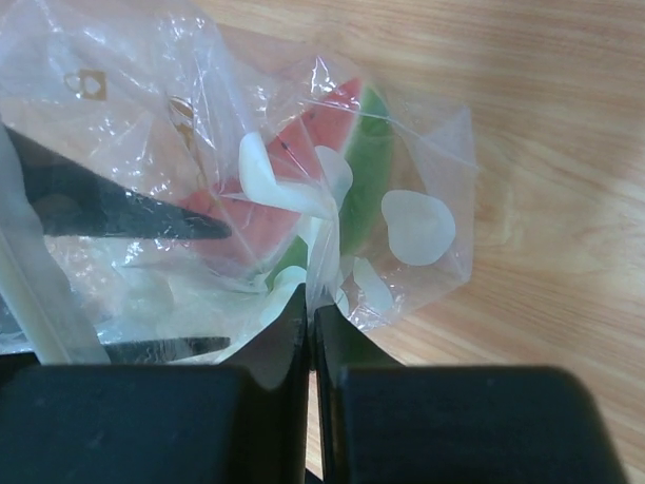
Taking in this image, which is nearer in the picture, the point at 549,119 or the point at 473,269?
the point at 549,119

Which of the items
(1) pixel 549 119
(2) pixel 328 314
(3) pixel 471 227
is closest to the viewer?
(2) pixel 328 314

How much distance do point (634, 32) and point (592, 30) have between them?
0.035 ft

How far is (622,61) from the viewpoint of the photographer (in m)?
0.123

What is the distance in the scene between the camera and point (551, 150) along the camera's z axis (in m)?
0.137

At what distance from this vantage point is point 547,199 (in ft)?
0.462

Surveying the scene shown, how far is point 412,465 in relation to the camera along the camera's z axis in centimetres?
2.9

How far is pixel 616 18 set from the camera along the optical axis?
0.399 ft

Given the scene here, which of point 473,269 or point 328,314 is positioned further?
point 473,269

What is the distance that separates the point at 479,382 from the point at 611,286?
13.3 cm

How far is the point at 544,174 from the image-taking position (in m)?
0.140

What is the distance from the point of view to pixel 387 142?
16.6 cm

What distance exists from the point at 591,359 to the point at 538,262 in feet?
0.126

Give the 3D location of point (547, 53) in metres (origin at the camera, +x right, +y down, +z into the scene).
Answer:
(0.073, -0.061, 0.132)

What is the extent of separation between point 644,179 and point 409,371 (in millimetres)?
134

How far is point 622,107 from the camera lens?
12.5cm

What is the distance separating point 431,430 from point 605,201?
0.134m

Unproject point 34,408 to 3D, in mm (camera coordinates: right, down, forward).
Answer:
(-23, 13, 31)

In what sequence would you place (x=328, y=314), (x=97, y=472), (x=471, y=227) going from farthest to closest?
(x=471, y=227) → (x=328, y=314) → (x=97, y=472)

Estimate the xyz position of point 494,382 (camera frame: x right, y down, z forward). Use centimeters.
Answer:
(1.4, 1.1, 3.3)

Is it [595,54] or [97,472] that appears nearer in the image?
[97,472]

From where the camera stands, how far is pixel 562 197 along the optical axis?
0.454 feet

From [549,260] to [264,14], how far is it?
0.159m
